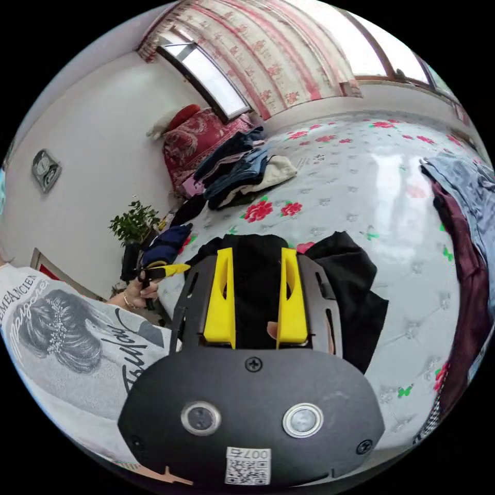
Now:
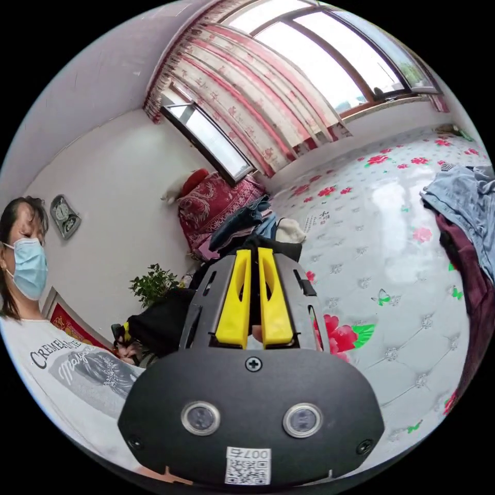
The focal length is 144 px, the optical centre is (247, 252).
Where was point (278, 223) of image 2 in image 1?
[269, 158]
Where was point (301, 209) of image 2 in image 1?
[295, 150]
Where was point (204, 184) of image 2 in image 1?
[195, 119]
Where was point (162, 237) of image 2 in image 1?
[144, 174]
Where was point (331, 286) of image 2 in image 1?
[318, 216]
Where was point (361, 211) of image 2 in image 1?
[357, 158]
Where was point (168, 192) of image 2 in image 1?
[155, 127]
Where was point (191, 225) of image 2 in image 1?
[176, 161]
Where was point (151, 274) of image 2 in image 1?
[131, 211]
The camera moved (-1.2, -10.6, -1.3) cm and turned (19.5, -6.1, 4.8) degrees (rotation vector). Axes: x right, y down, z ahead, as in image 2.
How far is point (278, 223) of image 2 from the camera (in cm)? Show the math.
In image 1: (269, 158)
Lens distortion: too large to triangulate
Depth by eye: about 92.2 cm
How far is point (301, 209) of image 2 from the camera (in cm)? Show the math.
In image 1: (295, 150)
Lens distortion: too large to triangulate
Depth by eye: about 100.0 cm
